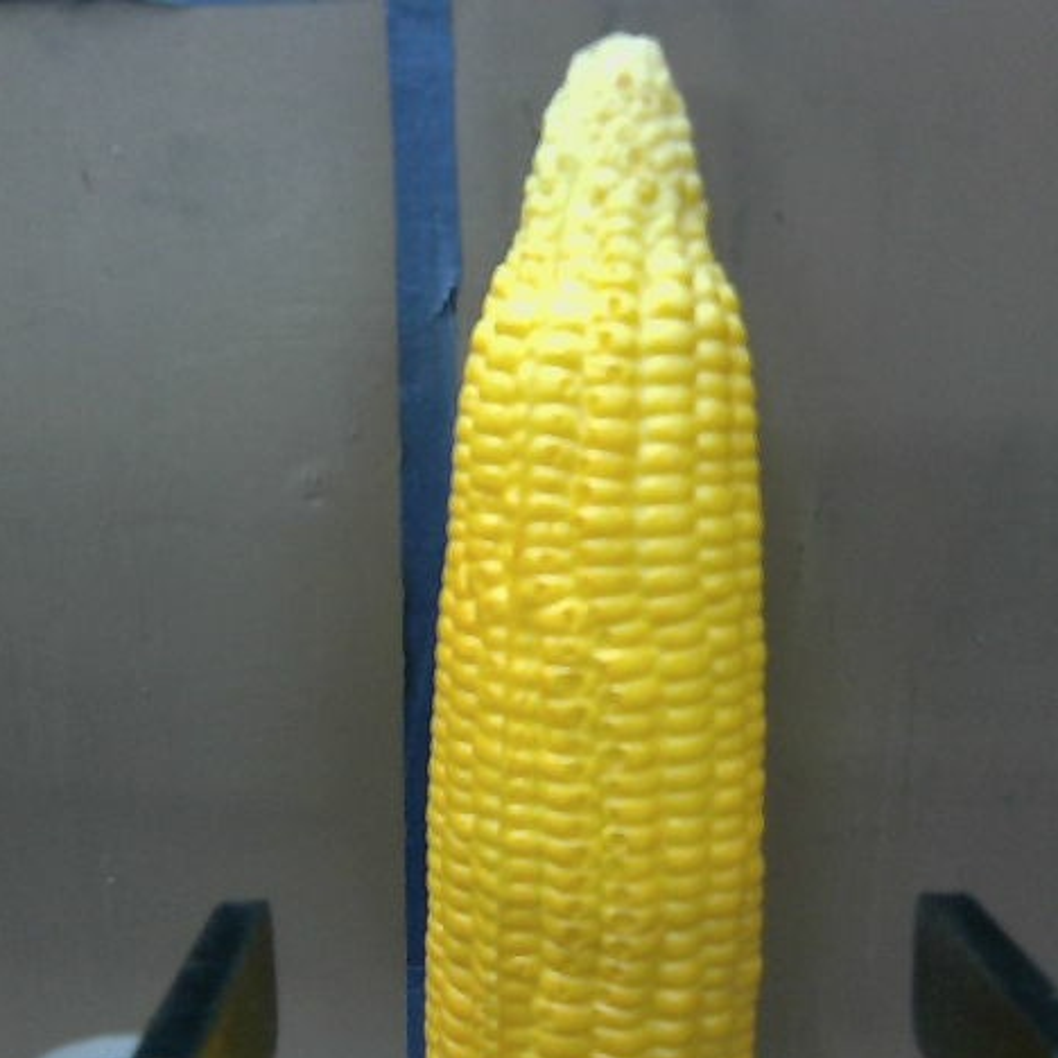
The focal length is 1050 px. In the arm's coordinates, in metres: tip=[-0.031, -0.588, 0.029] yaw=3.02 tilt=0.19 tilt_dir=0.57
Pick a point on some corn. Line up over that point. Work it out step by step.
Corn: pixel (595, 801)
Spot straight below the gripper: (584, 921)
Error right in the picture ≈ 0.003 m
Error up in the picture ≈ 0.029 m
Picture right, in the arm's axes = (cos(yaw), sin(yaw)) = (cos(3.02), sin(3.02)) = (-0.993, 0.121)
Picture up, in the arm's axes = (-sin(yaw), cos(yaw)) = (-0.121, -0.993)
Move = error right × picture right + error up × picture up = 0.003 × (-0.993, 0.121) + 0.029 × (-0.121, -0.993) = (-0.006, -0.028) m
Target = tip + move = (-0.031, -0.588) + (-0.006, -0.028) = (-0.037, -0.616) m
Distance to move = √((-0.006)² + (-0.028)²) = 0.029 m
Lined up before the move (within 0.02 m)? 0.029 ≥ 0.02, so no
